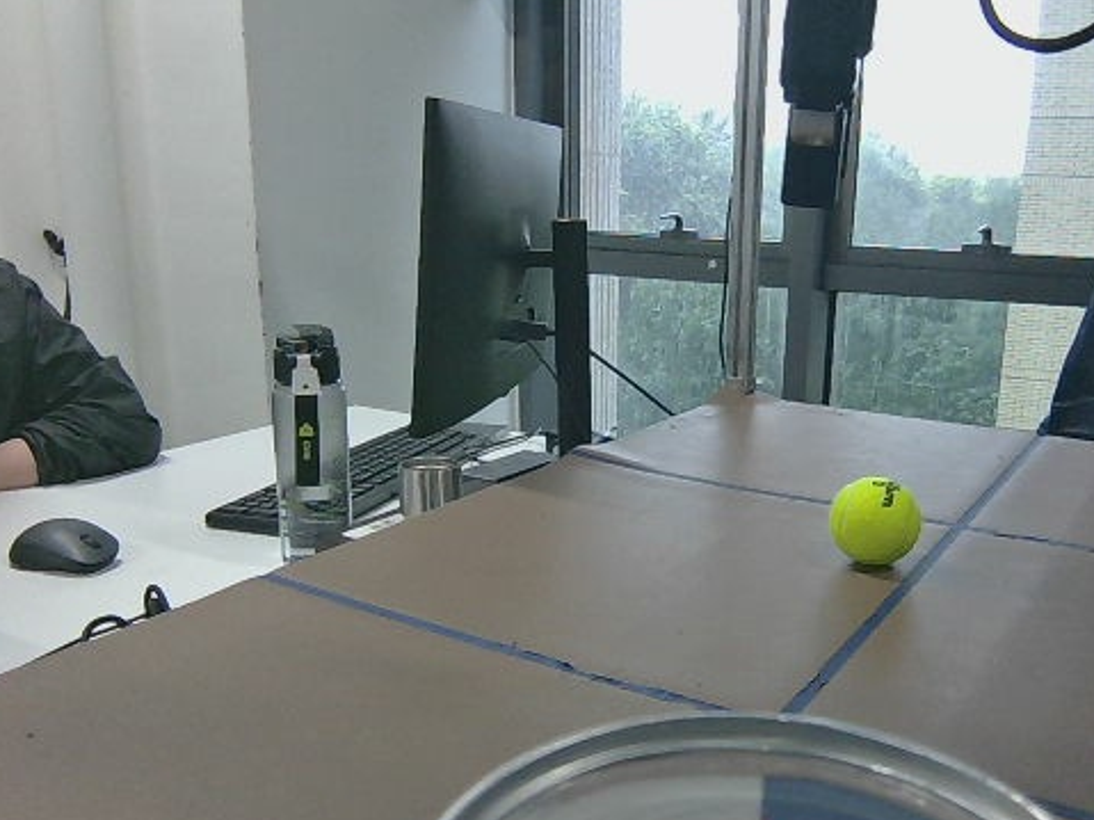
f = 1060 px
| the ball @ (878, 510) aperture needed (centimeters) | 7 |
